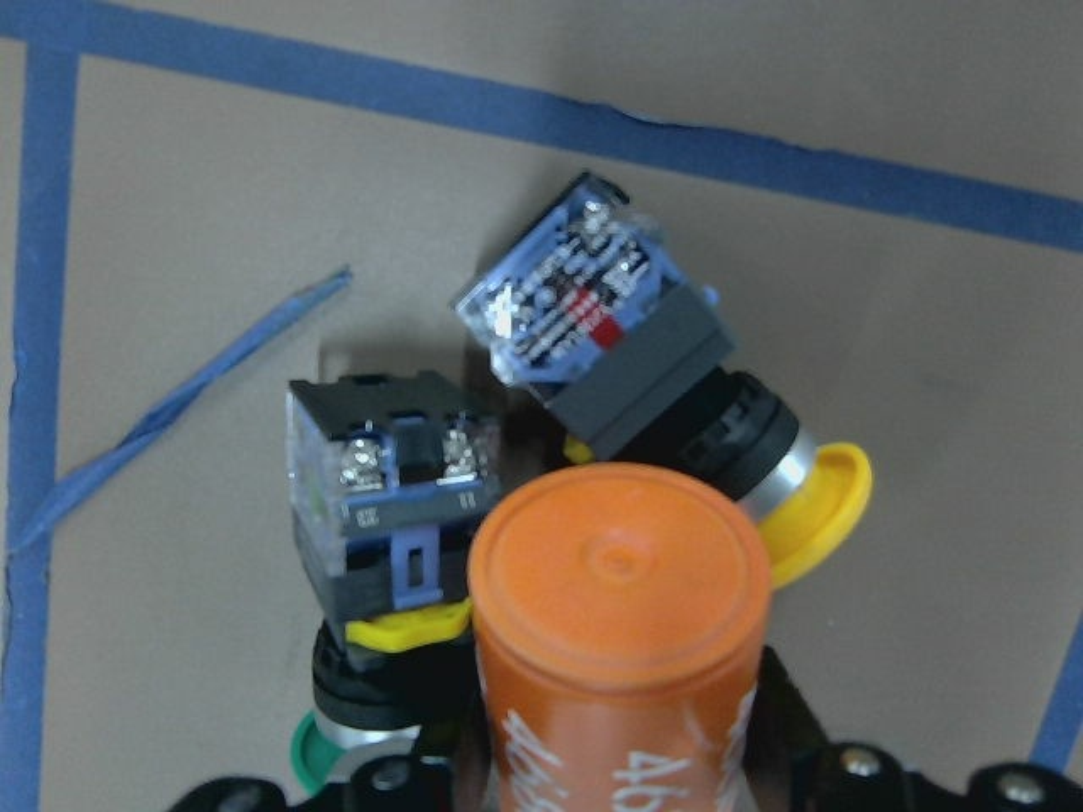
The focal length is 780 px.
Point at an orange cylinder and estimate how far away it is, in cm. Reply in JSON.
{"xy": [621, 576], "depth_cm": 10.3}
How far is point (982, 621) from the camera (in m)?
0.18
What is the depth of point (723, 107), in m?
0.15
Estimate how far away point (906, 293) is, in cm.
16.2
